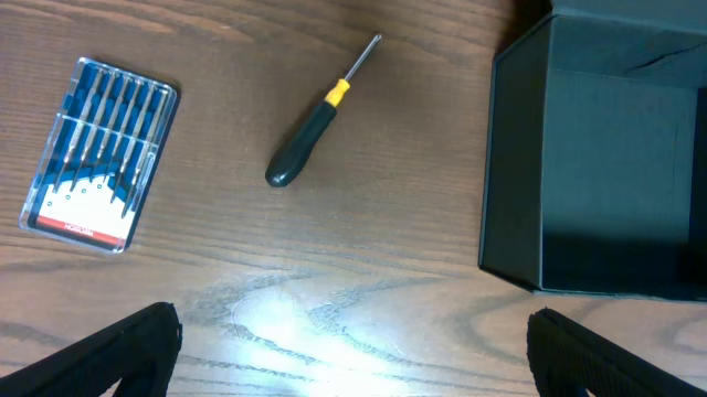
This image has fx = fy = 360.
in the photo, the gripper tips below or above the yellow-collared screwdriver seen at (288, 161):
below
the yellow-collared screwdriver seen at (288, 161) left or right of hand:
left
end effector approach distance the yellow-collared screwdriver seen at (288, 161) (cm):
18.4
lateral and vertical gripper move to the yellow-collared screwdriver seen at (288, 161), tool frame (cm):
left by 5.0, then down by 2.1
